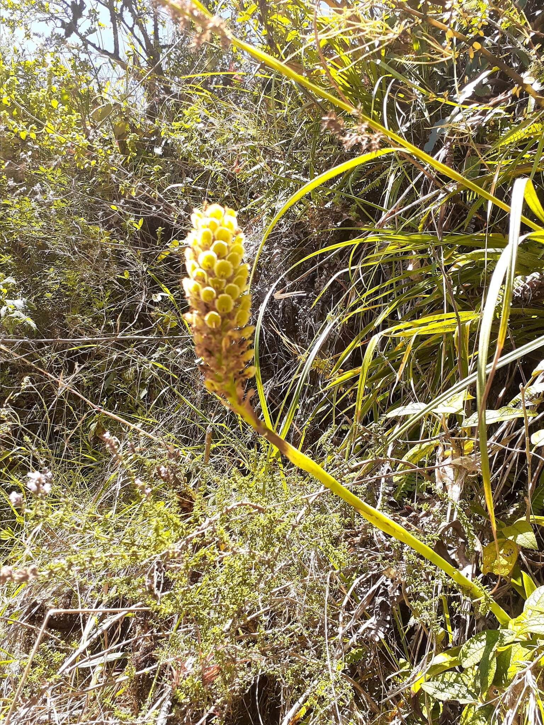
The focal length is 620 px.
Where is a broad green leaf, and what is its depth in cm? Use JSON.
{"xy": [451, 687], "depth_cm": 41.4}
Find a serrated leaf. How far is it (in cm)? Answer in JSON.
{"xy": [497, 416], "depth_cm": 45.1}
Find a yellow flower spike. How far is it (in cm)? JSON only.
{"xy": [232, 384], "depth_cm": 27.6}
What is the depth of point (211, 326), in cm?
28.0
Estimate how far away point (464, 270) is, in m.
0.585
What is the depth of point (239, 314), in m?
0.283
